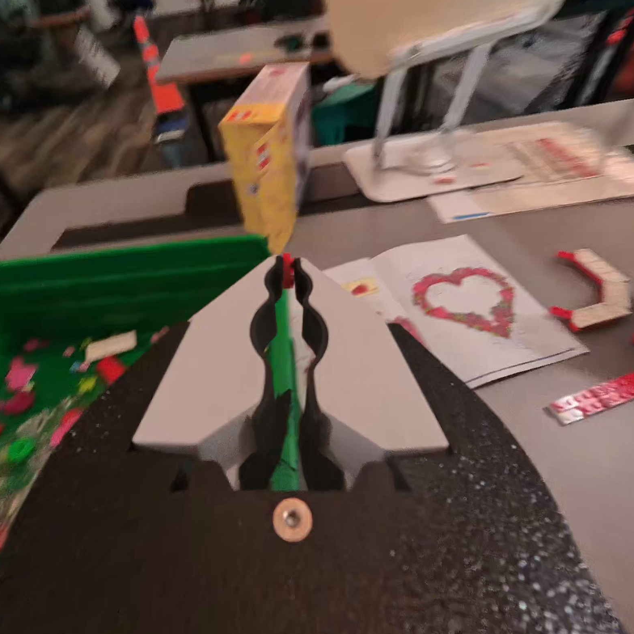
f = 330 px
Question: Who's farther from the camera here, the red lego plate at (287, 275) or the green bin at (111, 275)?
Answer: The green bin.

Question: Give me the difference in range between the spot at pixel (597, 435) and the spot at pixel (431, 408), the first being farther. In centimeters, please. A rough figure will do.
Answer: ~19 centimeters.

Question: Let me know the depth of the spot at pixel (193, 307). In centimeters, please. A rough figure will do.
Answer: ~30 centimeters.

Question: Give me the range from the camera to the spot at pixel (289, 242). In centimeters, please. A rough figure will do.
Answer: ~40 centimeters.

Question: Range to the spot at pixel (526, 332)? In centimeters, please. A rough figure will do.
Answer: ~32 centimeters.

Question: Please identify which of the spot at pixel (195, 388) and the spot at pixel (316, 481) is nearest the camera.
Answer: The spot at pixel (195, 388).

